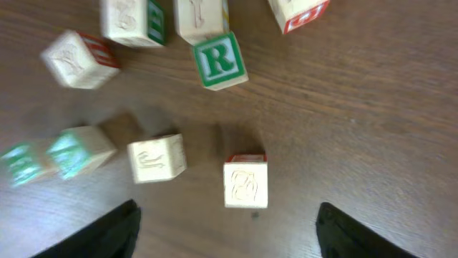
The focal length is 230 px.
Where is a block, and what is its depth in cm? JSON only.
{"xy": [245, 167], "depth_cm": 15.5}
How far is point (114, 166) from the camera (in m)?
0.206
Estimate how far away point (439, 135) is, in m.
0.164
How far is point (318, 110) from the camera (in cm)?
17.5
